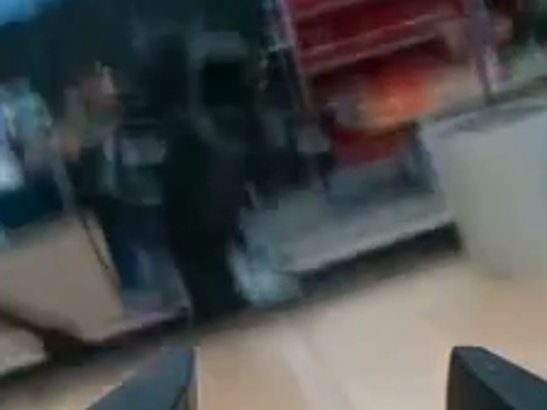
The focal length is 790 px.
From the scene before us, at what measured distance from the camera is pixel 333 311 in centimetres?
70.1

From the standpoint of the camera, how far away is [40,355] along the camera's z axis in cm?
80.4

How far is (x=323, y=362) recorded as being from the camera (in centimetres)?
59.9

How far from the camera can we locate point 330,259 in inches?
33.10

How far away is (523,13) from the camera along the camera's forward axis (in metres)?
3.88

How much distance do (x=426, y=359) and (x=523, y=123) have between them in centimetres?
25.3

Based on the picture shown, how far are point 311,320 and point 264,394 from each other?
0.13 meters

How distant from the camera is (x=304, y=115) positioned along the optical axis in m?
0.66

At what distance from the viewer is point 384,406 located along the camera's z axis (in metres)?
0.52

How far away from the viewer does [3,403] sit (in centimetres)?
70.3

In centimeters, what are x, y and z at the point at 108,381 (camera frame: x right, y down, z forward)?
(-14.9, 15.9, 69.7)

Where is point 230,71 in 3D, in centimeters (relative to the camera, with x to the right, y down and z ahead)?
(-3.5, -10.5, 63.5)

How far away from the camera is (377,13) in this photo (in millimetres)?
3825

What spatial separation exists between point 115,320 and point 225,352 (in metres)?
0.20

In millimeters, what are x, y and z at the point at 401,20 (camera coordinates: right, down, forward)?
(608, -878, 3855)
